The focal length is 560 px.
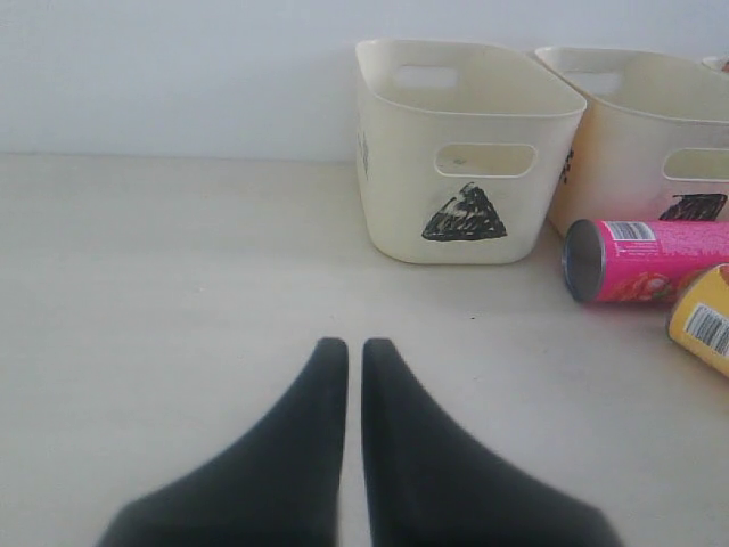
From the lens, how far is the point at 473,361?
398 mm

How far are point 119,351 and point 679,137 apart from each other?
17.69 inches

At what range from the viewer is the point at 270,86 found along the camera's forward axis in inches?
24.65

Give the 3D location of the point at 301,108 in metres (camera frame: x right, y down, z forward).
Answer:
(-0.070, -0.160, 0.645)

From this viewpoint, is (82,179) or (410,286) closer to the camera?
(410,286)

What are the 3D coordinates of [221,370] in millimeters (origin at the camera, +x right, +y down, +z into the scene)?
(-94, 82, 375)

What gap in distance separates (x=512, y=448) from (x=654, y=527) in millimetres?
80

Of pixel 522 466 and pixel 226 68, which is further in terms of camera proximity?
pixel 226 68

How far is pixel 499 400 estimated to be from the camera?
36.7cm

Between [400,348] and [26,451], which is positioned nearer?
[26,451]

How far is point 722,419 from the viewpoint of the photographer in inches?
14.33

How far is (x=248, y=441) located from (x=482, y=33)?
2.034ft

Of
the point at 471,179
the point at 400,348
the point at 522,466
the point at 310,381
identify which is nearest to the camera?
the point at 310,381

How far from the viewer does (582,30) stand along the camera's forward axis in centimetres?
62.5

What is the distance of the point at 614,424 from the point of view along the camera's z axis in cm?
35.7

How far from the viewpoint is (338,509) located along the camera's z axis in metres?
0.30

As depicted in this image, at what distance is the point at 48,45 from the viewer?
1.910ft

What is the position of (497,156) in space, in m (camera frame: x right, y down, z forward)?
(0.136, -0.092, 0.566)

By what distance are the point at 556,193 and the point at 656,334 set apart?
0.17 m

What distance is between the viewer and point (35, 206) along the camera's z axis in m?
0.55

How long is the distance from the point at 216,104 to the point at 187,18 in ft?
0.30

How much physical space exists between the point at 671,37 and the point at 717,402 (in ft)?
1.46

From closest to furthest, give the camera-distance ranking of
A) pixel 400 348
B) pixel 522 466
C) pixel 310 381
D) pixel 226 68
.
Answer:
pixel 310 381 → pixel 522 466 → pixel 400 348 → pixel 226 68
